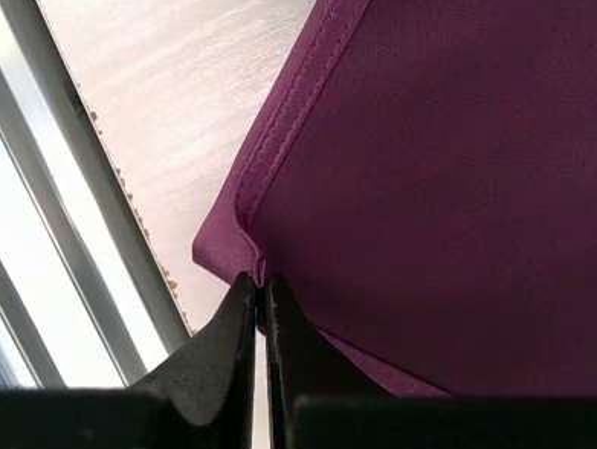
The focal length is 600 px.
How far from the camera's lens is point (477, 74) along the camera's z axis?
0.137 metres

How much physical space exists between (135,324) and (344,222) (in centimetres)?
7.1

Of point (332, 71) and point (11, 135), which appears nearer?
point (332, 71)

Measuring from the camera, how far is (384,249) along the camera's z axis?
15.3cm

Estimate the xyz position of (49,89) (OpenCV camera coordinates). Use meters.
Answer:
(-0.068, -0.037, 0.159)

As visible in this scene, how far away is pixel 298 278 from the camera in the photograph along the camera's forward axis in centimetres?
15.9

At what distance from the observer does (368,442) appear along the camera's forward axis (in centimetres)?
3.2

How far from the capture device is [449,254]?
0.151m

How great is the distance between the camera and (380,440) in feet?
0.106

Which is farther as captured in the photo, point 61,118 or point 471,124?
point 61,118

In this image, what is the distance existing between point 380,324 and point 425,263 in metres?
0.021

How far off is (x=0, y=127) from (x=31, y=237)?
33 mm

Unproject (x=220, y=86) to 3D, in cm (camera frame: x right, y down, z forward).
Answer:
(-2.0, -3.5, 15.0)

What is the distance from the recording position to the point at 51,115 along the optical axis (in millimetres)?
161

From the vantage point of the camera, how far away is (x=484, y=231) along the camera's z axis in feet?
0.483

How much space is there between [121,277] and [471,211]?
9.8 centimetres

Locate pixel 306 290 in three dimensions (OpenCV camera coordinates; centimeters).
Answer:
(0.2, 1.8, 16.0)

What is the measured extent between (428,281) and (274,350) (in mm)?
69

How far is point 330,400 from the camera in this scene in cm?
3.4

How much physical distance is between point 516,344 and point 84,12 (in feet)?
0.459
